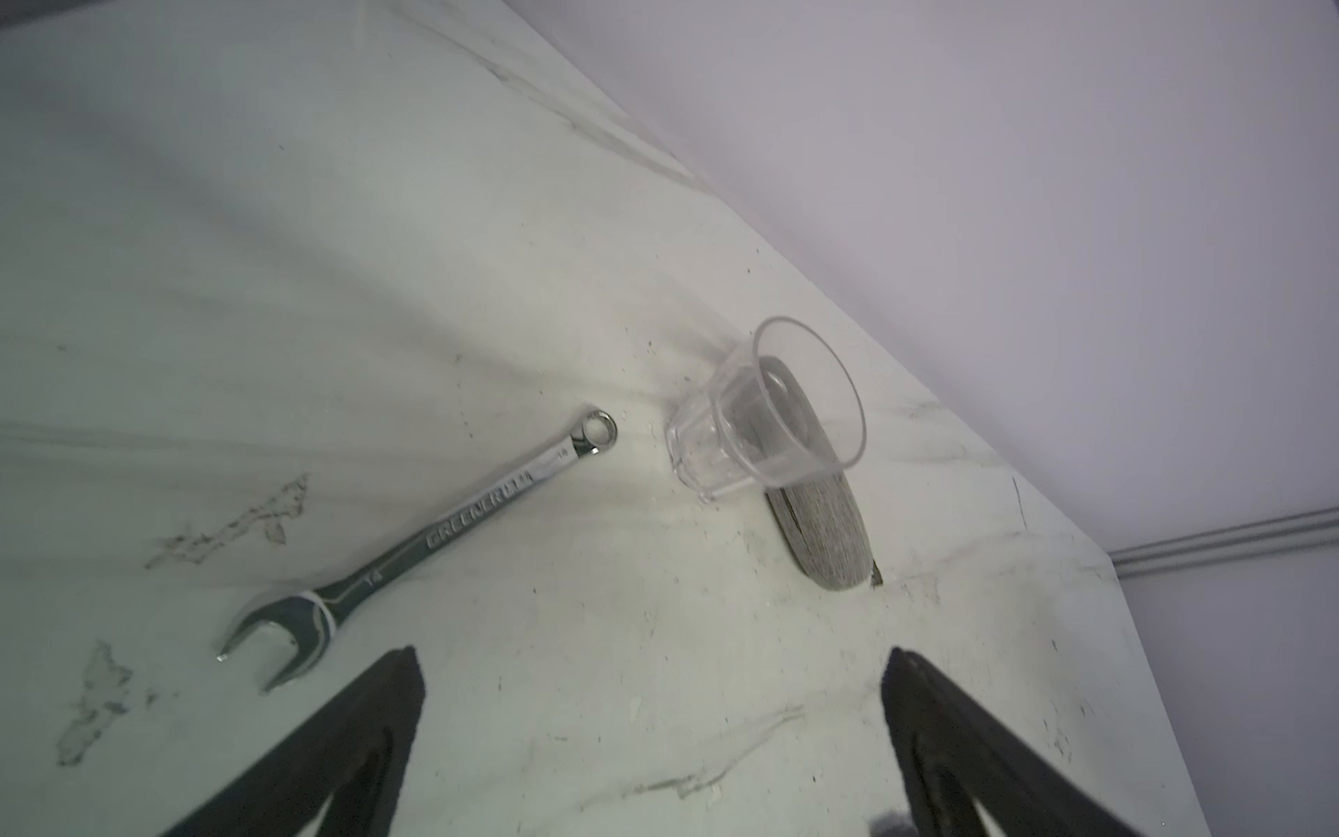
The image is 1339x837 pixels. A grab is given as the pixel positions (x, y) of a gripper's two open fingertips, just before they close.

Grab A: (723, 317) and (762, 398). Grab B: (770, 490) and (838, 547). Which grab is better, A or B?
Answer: A

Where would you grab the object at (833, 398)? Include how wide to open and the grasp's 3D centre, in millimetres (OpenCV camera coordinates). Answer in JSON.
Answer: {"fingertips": [[706, 349], [791, 507]], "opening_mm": 90, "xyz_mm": [48, 7, 251]}

